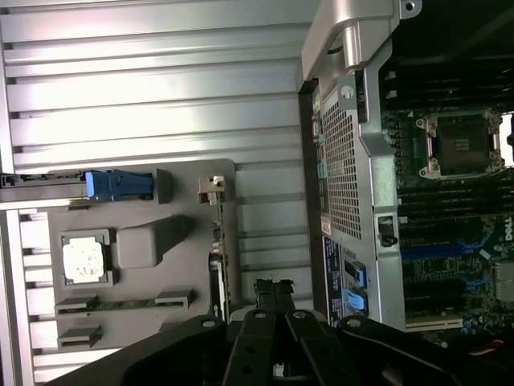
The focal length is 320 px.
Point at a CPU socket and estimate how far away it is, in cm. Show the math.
Position in the image: (463, 138)
Edges: (426, 147), (498, 142)
Apparent size = √((498 − 426)² + (147 − 142)²) = 72 px
Actual size ≈ 8.1 cm
Distance from the camera = focal length × actual size ÷ apparent size = 320 × 8.1 ÷ 72 = 36.0 cm
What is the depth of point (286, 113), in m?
0.368
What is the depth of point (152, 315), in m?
0.365
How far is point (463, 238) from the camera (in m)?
0.356
